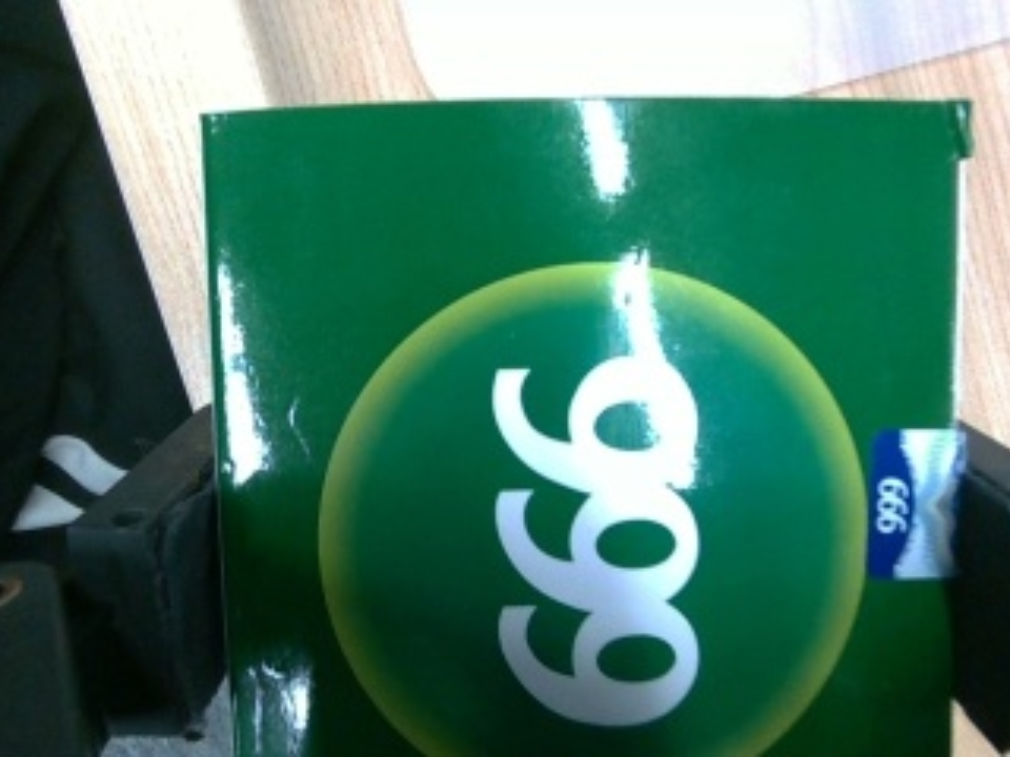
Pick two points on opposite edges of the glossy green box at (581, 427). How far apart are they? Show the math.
Physical span ~ 7.5 cm
Opposite edges: (219, 427), (945, 427)
Span in the image = 945 - 219 = 726 px
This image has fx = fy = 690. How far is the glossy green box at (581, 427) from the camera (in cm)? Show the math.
Distance from the camera = focal length * physical span / span in the image = 690 * 7.5 / 726 = 7.1 cm
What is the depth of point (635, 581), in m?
0.07
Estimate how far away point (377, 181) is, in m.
0.07
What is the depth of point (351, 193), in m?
0.07
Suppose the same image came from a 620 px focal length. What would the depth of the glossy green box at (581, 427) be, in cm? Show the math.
Distance from the camera = focal length * physical span / span in the image = 620 * 7.5 / 726 = 6.4 cm
